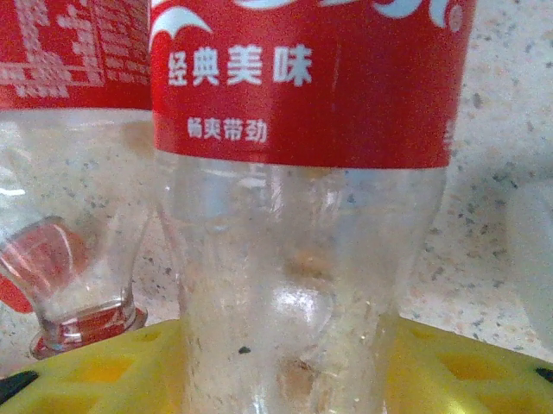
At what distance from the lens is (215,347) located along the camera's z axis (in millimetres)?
71

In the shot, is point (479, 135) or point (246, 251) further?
point (479, 135)

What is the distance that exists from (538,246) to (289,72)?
9.2cm

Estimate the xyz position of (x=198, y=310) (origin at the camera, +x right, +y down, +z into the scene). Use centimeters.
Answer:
(-1.7, 2.1, 7.2)

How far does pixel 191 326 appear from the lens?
7.5cm

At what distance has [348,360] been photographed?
0.070 meters

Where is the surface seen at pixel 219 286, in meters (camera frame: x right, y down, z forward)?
(-0.012, 0.015, 0.067)

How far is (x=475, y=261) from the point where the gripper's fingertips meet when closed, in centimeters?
6.2

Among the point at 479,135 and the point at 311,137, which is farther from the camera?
the point at 479,135

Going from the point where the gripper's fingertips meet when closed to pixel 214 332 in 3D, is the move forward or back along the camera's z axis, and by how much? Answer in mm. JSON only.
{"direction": "back", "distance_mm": 22}

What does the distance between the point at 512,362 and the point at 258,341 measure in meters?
0.050

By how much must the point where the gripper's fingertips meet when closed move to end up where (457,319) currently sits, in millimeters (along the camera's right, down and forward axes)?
(56, 0, 14)

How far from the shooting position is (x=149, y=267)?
133mm

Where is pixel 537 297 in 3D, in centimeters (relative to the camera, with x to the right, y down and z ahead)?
(7.6, 2.6, 9.8)

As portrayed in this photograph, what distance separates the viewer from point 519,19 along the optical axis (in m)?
0.086

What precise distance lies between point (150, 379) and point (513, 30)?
0.390 ft

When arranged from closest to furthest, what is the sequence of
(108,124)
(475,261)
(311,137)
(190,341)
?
(311,137) → (190,341) → (475,261) → (108,124)

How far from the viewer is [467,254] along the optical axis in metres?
0.101

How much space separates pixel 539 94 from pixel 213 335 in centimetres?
10.2

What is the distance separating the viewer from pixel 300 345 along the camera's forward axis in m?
0.067

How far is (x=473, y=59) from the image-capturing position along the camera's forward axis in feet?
0.296

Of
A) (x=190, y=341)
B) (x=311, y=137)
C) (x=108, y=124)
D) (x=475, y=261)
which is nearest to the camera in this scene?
(x=311, y=137)

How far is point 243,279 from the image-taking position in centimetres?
6.5

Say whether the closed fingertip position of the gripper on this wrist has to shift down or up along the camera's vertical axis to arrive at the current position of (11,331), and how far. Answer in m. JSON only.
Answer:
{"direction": "down", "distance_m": 0.025}

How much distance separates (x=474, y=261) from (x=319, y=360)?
2.47 inches

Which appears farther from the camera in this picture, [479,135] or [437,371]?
[479,135]
